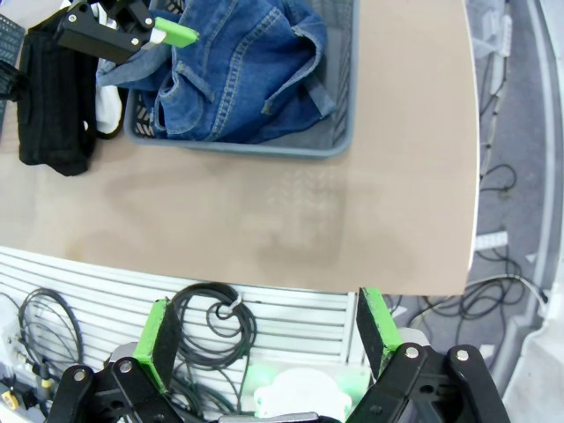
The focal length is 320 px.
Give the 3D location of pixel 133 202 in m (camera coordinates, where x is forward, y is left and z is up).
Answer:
(0.427, 0.213, 0.024)

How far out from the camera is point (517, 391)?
1087mm

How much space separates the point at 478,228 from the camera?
3.993 feet

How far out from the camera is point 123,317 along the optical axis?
0.600 meters

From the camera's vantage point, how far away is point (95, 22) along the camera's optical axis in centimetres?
14.7

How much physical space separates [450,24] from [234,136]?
35.3cm

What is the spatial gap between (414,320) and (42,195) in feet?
4.537

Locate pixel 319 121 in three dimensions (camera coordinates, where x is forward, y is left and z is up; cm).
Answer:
(38.7, -4.6, 12.2)

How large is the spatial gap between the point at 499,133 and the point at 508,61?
393 mm

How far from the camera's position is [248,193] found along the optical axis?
0.408m

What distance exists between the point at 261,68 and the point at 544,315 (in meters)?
1.602

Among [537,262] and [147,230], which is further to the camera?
[537,262]

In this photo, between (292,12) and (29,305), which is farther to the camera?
(29,305)

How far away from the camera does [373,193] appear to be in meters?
0.391

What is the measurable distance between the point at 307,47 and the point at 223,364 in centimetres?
55.0

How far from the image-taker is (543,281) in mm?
1180

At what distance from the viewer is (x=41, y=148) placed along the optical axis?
36.9 cm

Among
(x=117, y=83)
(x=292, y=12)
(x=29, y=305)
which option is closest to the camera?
(x=117, y=83)

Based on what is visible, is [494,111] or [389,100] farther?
[494,111]

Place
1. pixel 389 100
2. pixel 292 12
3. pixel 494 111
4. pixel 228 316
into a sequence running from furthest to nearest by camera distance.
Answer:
pixel 494 111 → pixel 228 316 → pixel 389 100 → pixel 292 12

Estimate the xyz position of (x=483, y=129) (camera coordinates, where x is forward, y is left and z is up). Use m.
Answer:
(1.182, -0.886, 0.395)

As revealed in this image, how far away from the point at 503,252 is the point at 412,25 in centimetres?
125.0

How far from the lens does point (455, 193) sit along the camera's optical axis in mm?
379
